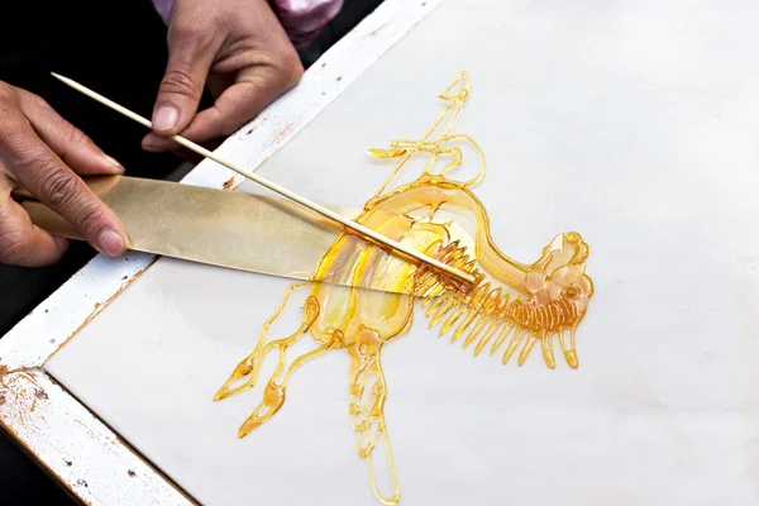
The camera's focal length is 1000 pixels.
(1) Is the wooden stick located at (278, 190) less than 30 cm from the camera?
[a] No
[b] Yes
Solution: [a]
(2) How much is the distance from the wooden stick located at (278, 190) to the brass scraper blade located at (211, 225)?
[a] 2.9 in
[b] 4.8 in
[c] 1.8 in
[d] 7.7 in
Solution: [c]
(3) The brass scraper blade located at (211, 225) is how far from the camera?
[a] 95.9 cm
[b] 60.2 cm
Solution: [b]
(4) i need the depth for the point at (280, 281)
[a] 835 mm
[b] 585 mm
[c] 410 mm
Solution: [b]
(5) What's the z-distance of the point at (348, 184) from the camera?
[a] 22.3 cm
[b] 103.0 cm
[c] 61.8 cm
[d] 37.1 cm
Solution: [c]
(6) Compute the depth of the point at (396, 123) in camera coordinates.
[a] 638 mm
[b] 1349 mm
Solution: [a]
